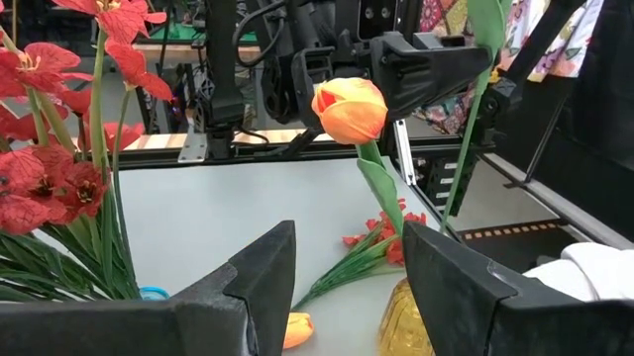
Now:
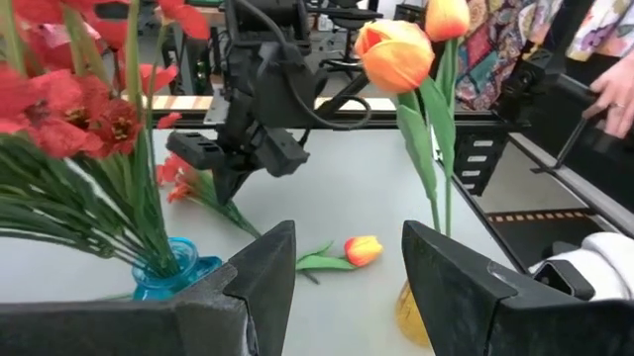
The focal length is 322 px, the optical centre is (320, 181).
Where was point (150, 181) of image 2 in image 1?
[118, 236]
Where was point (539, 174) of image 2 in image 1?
[511, 189]
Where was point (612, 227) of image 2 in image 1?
[583, 236]
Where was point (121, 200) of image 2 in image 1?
[88, 258]
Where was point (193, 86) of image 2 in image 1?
[168, 121]
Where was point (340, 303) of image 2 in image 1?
[321, 338]
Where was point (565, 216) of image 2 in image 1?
[539, 228]
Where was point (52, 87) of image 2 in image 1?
[13, 166]
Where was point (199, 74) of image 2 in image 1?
[174, 109]
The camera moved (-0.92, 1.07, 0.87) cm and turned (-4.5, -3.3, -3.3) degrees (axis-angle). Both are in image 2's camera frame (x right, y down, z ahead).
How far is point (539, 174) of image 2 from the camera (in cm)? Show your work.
In image 1: (511, 189)
Lens distortion: small
Corrected for the turn = (511, 189) rotated by (4.5, 3.3, 3.3) degrees = (537, 175)
Disparity in x = 537 - 539 = -2 px, too small to triangulate
Estimated depth: about 219.5 cm
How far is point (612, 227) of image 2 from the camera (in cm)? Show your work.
In image 1: (583, 236)
Lens distortion: small
Corrected for the turn = (583, 236) rotated by (4.5, 3.3, 3.3) degrees = (609, 228)
Disparity in x = 609 - 612 = -3 px, too small to triangulate
Estimated depth: about 179.1 cm
